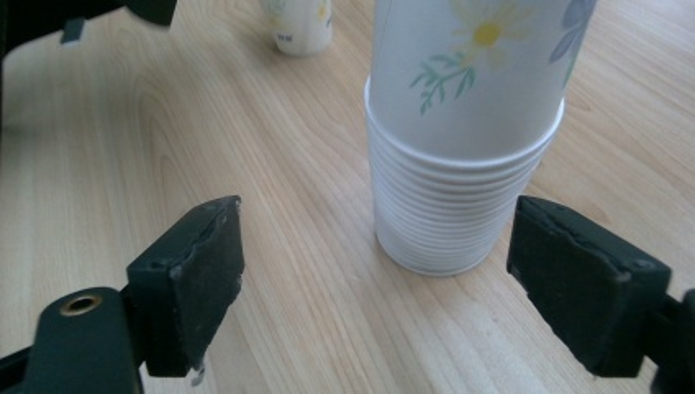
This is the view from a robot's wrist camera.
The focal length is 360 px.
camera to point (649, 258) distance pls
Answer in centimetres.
It's about 6.4 centimetres away.
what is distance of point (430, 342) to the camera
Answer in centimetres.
The camera is 18.2 centimetres from point (430, 342).
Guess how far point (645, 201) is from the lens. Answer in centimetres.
Somewhere near 21.1 centimetres.
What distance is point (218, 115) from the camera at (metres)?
Close to 0.292 metres.
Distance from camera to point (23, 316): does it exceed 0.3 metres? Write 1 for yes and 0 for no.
0
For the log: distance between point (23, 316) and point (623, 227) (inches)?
Around 14.2 inches.
